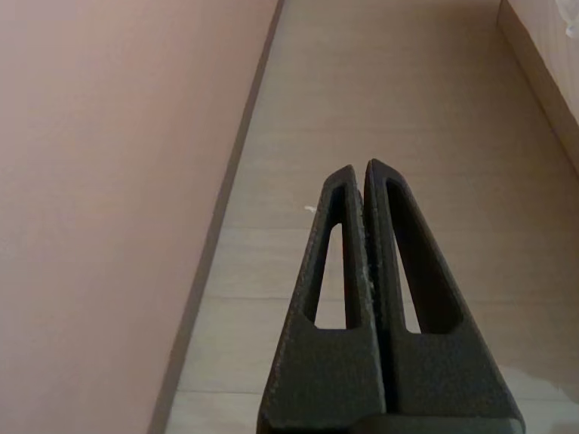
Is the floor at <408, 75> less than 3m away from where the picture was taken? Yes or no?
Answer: Yes
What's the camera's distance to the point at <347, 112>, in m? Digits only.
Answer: 1.433
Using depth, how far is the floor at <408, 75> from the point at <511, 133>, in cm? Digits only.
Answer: 40.6
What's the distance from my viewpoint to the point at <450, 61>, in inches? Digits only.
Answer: 62.7
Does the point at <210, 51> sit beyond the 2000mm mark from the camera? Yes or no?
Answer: No
